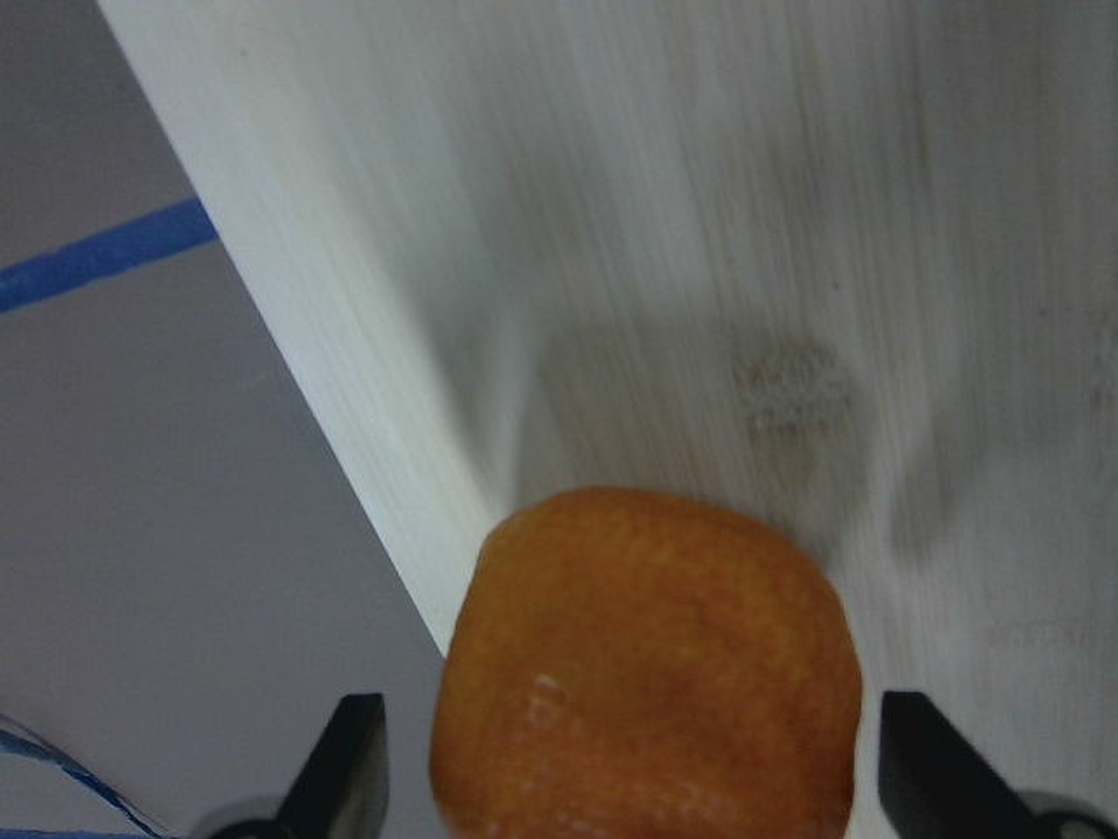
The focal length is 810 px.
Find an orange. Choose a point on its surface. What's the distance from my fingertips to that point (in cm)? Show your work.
Where the fingertips would meet: pixel (626, 713), depth ~ 16.0 cm
Orange: pixel (645, 689), depth ~ 11.5 cm
Ahead = object depth - fingertip depth = 11.5 - 16.0 = -4.5 cm
Right of the fingertips ~ -0.1 cm
Down from the fingertips ~ -1.9 cm
Total distance = sqrt(ahead**2 + right**2 + down**2) = sqrt((-4.5)**2 + (-0.1)**2 + (-1.9)**2) = 4.9 cm
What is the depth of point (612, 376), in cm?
15.7
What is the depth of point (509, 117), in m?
0.135
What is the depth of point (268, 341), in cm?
18.6
